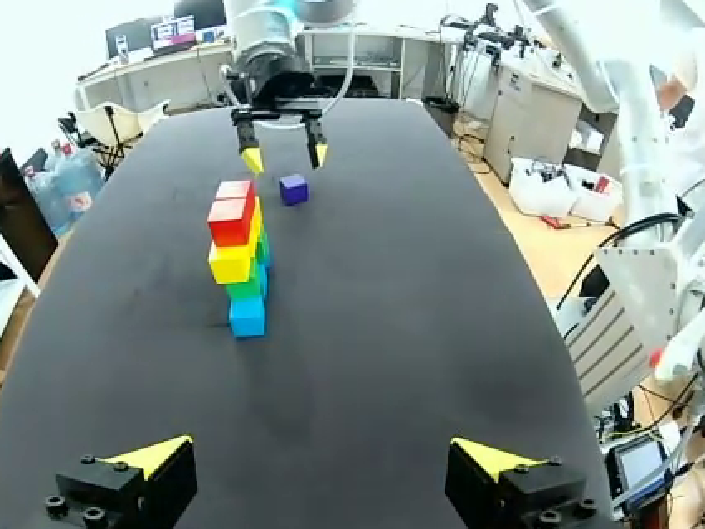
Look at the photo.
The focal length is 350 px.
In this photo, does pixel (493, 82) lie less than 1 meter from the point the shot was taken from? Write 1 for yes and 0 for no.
0
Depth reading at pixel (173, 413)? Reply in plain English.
0.27 meters.
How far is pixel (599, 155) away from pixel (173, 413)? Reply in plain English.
Just about 2.70 meters.
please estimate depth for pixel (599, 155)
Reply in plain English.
Approximately 1.93 meters.
